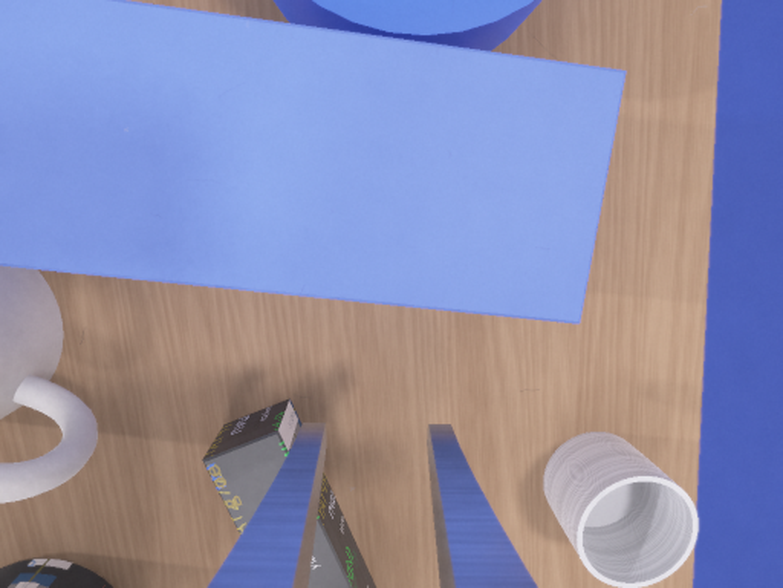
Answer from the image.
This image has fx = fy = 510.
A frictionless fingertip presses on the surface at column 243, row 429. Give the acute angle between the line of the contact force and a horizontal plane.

approximately 0°

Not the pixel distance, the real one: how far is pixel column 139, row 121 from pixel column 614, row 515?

approximately 22.2 centimetres

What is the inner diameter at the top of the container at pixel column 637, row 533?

approximately 4.0 centimetres

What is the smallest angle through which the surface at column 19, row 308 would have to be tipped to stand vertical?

approximately 1°

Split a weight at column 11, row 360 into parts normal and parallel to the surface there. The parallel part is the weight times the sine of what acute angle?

approximately 90°

